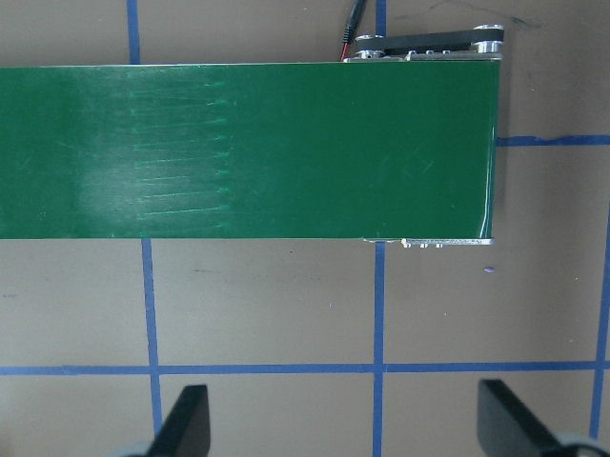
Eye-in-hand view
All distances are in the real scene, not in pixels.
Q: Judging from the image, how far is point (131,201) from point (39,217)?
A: 8.5 centimeters
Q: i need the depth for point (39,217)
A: 39.2 centimeters
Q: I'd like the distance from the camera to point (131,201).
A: 38.8 centimeters
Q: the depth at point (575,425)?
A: 48.7 centimeters
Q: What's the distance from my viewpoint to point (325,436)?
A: 49.4 centimeters
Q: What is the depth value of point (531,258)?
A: 45.8 centimeters
